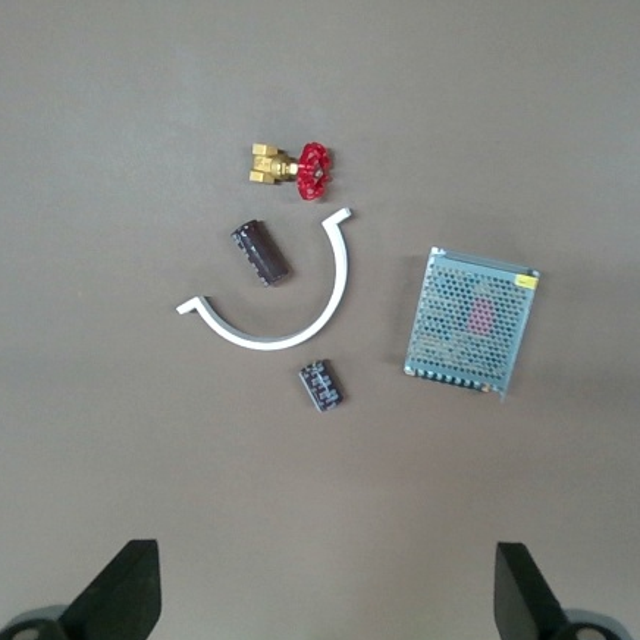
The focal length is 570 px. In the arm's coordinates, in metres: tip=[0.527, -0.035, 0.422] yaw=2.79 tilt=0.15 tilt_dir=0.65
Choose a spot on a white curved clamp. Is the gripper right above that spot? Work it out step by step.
White curved clamp: at (197, 304)
Spot straight below the gripper: (387, 328)
Gap right in the image ≈ -0.188 m
Gap up in the image ≈ 0.030 m
Image right, in the arm's axes = (cos(yaw), sin(yaw)) = (cos(2.79), sin(2.79)) = (-0.939, 0.344)
Image up, in the arm's axes = (-sin(yaw), cos(yaw)) = (-0.344, -0.939)
Move = gap right × image right + gap up × image up = -0.188 × (-0.939, 0.344) + 0.030 × (-0.344, -0.939) = (0.166, -0.093) m
New position = tip + move = (0.527, -0.035) + (0.166, -0.093) = (0.693, -0.128) m
Distance to move = √(0.166² + (-0.093)²) = 0.190 m
Lined up (within 0.02 m)? 0.190 ≥ 0.02, so no
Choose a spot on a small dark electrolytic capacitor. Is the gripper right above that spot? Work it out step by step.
Small dark electrolytic capacitor: at (251, 238)
Spot straight below the gripper: (387, 328)
Gap right in the image ≈ -0.127 m
Gap up in the image ≈ 0.094 m
Image right, in the arm's axes = (cos(yaw), sin(yaw)) = (cos(2.79), sin(2.79)) = (-0.939, 0.344)
Image up, in the arm's axes = (-sin(yaw), cos(yaw)) = (-0.344, -0.939)
Move = gap right × image right + gap up × image up = -0.127 × (-0.939, 0.344) + 0.094 × (-0.344, -0.939) = (0.087, -0.132) m
New position = tip + move = (0.527, -0.035) + (0.087, -0.132) = (0.614, -0.167) m
Distance to move = √(0.087² + (-0.132)²) = 0.158 m
Lined up (within 0.02 m)? 0.158 ≥ 0.02, so no
